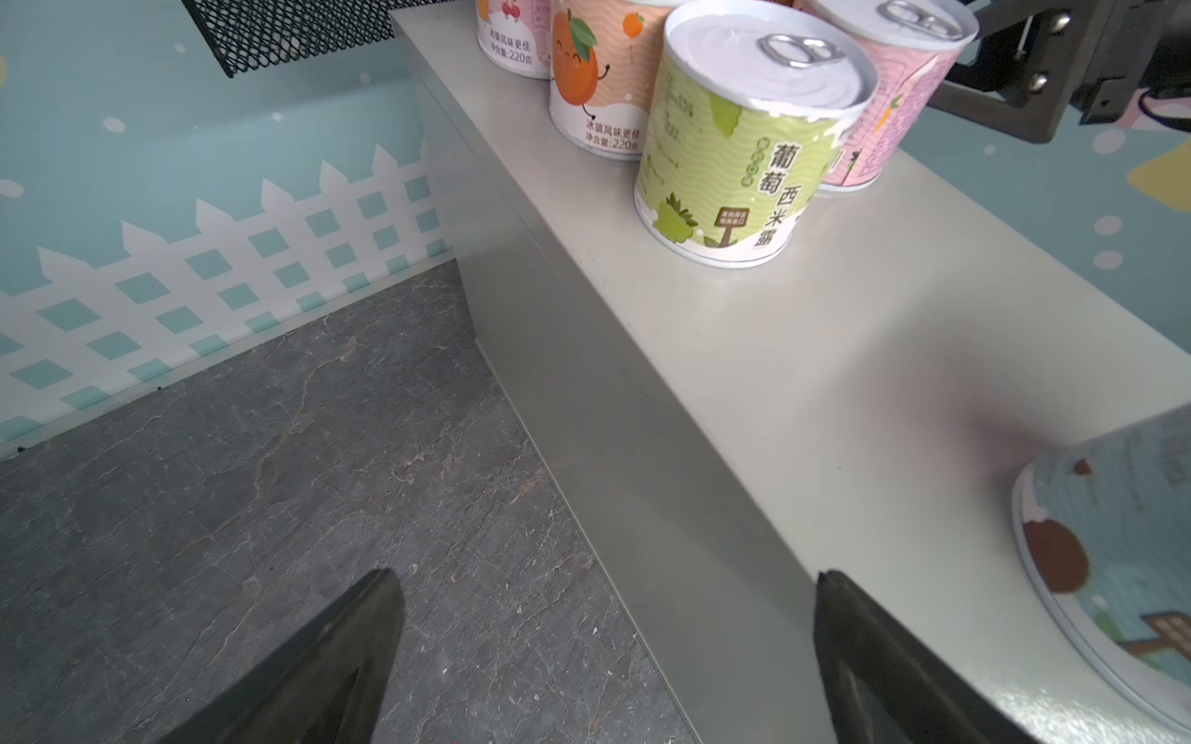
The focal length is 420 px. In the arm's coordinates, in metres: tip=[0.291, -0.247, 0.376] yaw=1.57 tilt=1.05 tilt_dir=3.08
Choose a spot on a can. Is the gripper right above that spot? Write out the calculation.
Can: pixel (767, 81)
Where the gripper would land: (562, 639)
Gap right in the picture ~ 0.052 m
Gap up in the picture ~ 0.137 m
Picture right, in the arm's axes = (cos(yaw), sin(yaw)) = (cos(1.57), sin(1.57)) = (0.001, 1.000)
Picture up, in the arm's axes = (-sin(yaw), cos(yaw)) = (-1.000, 0.001)
Move = gap right * picture right + gap up * picture up = 0.052 * (0.001, 1.000) + 0.137 * (-1.000, 0.001) = (-0.137, 0.052) m
Goal = tip + move = (0.291, -0.247) + (-0.137, 0.052) = (0.154, -0.195) m
Length of the move = sqrt((-0.137)**2 + 0.052**2) = 0.147 m
Lined up (within 0.02 m)? 0.147 >= 0.02, so no
